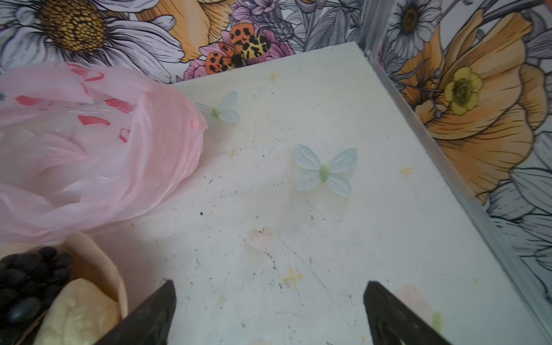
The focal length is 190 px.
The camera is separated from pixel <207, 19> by thirty-seven centimetres.
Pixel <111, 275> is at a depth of twenty-four centimetres.
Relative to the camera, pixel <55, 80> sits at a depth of twenty-four centimetres.
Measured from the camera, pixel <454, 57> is thirty-one centimetres away.
